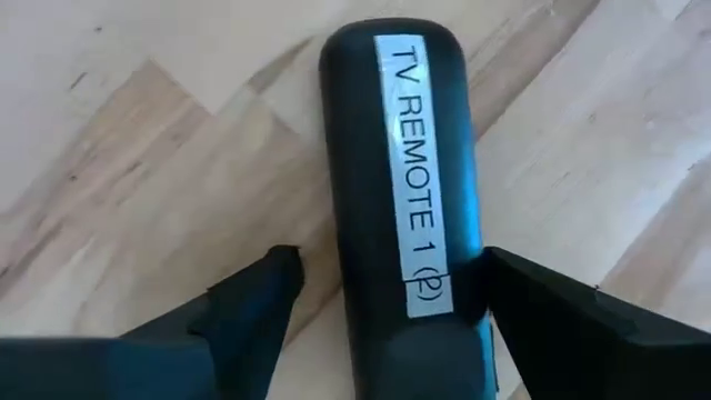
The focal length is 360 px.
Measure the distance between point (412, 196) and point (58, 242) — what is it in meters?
0.08

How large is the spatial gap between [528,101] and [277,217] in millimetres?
73

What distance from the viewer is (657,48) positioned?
105mm

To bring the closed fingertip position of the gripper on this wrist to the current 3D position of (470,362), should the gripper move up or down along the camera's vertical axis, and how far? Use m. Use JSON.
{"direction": "down", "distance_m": 0.019}

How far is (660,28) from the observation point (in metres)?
0.10

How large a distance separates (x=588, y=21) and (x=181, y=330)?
124mm

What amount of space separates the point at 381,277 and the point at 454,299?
0.059ft

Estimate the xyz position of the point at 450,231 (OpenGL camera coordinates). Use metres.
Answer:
(0.021, -0.007, -0.084)

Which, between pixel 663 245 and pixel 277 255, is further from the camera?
pixel 663 245

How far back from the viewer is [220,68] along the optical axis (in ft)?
0.27

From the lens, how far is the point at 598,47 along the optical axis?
0.329ft

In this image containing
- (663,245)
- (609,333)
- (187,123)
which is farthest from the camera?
(663,245)

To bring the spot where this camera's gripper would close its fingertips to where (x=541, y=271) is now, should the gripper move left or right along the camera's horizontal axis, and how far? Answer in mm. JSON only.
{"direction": "right", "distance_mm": 34}

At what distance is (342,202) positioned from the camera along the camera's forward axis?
0.281 feet

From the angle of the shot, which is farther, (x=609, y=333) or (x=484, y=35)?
(x=484, y=35)

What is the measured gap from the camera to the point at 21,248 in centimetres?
7.7

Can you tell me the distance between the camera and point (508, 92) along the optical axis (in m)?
0.10

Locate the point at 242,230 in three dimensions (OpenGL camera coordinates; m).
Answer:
(-0.028, -0.007, -0.086)

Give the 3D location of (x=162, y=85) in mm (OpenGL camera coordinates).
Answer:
(-44, 26, -80)

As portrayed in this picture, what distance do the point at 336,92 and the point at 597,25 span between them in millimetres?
78

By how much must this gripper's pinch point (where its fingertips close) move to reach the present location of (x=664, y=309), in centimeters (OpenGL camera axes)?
(8.5, -1.4, 0.0)

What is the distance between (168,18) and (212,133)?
0.088ft

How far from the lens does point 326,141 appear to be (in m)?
0.09

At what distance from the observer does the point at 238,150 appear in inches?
3.31

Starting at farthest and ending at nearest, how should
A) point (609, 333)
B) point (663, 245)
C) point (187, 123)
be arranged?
point (663, 245) > point (187, 123) > point (609, 333)

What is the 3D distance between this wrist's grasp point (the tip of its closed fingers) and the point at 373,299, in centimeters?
2.6
